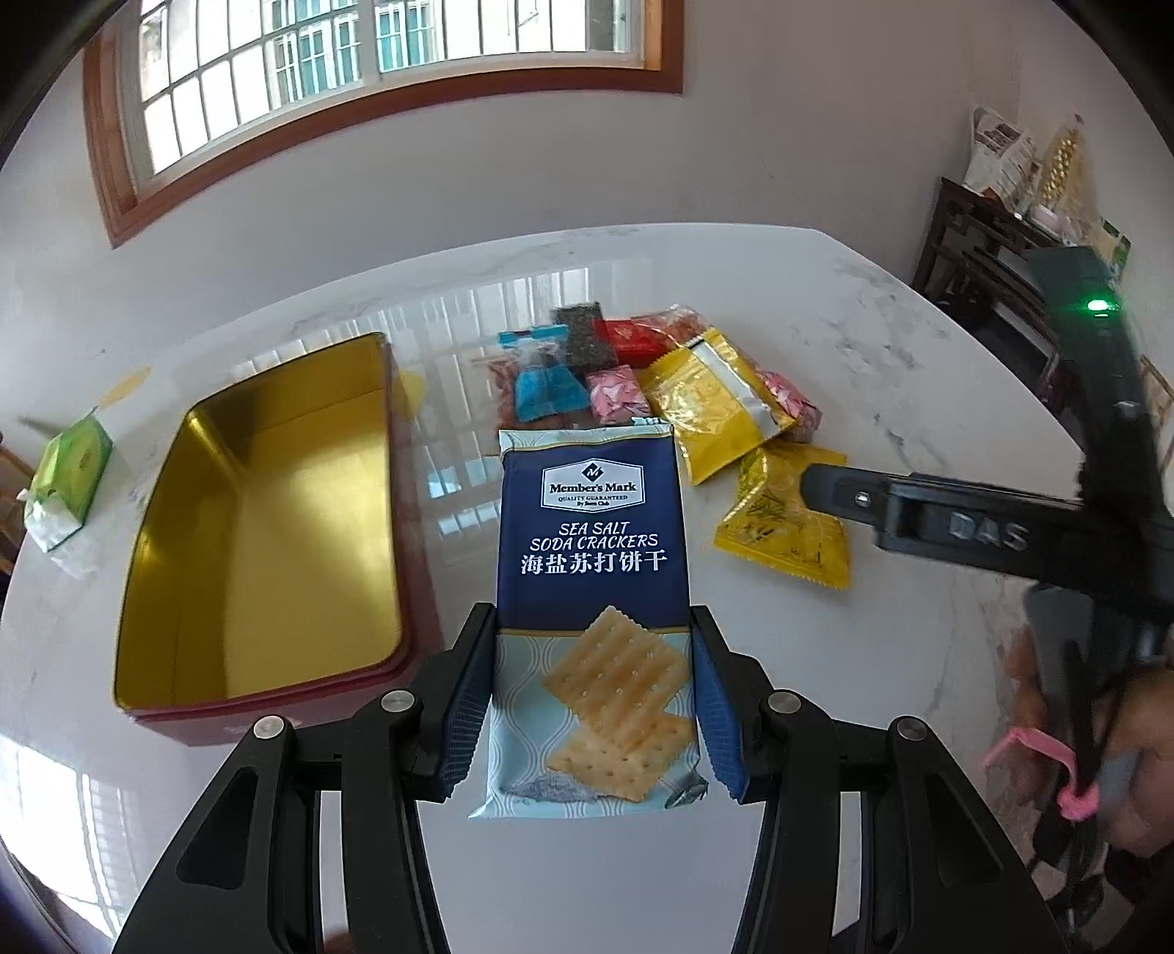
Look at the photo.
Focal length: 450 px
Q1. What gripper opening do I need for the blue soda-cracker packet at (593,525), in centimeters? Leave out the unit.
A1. 4.8

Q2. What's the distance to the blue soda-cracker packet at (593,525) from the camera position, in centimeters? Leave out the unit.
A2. 12.5

